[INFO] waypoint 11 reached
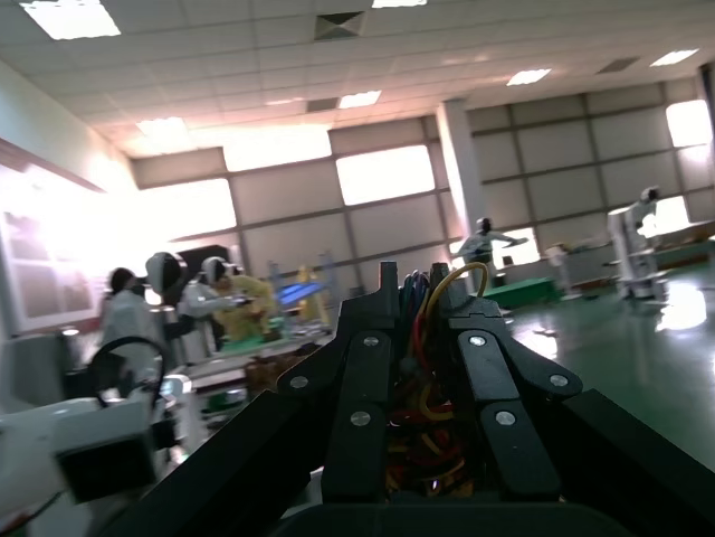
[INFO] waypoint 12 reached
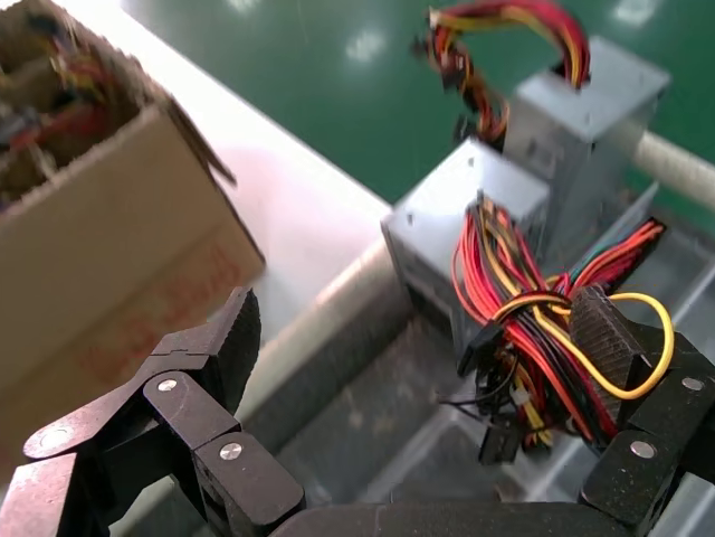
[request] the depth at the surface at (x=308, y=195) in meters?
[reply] 0.68 metres
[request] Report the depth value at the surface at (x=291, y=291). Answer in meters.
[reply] 0.62 metres
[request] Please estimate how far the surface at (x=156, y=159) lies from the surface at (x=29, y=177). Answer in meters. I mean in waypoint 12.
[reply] 0.12 metres
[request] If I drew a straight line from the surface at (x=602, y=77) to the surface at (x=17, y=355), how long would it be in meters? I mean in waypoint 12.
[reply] 0.51 metres
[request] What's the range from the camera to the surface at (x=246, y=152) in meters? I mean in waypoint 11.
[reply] 6.69 metres
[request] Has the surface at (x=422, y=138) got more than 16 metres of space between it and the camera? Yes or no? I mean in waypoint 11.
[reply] No
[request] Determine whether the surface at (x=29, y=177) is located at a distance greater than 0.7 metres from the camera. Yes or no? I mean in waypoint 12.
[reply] No
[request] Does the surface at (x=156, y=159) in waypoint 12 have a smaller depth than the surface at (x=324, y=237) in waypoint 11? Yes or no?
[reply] Yes
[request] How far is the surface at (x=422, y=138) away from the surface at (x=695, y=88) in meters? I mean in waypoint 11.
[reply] 4.41 metres
